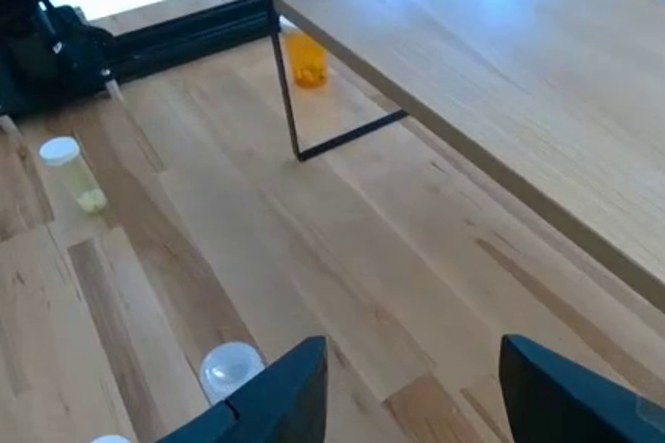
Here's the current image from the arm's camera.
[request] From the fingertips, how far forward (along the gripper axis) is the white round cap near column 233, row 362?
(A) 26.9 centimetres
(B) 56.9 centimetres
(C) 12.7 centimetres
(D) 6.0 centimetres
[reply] C
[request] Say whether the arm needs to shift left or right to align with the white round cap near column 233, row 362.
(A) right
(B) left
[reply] B
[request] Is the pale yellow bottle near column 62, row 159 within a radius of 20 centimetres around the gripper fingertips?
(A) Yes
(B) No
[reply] B
